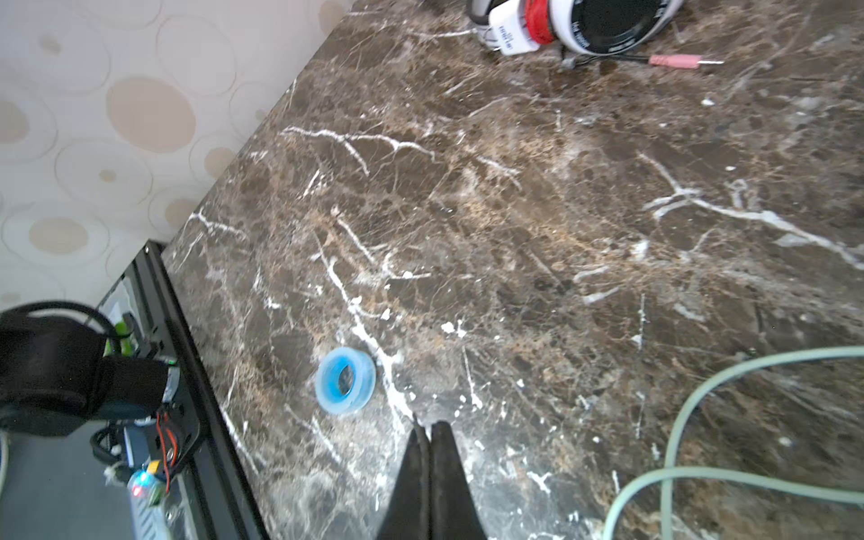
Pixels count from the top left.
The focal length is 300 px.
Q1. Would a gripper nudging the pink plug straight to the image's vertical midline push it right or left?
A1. left

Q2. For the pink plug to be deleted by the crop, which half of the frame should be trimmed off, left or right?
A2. right

